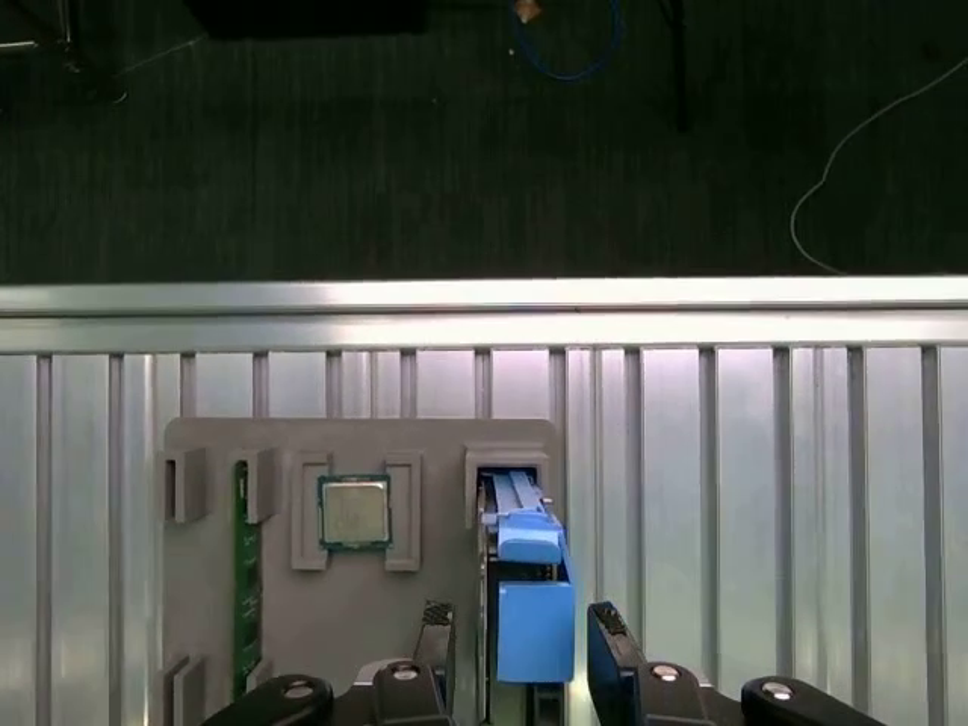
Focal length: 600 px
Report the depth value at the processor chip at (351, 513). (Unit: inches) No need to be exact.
12 inches, roughly.
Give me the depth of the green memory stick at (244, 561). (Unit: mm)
Close to 290 millimeters.
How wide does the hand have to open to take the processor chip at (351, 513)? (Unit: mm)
35 millimeters
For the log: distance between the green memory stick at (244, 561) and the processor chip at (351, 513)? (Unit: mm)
I'd say 56 millimeters.
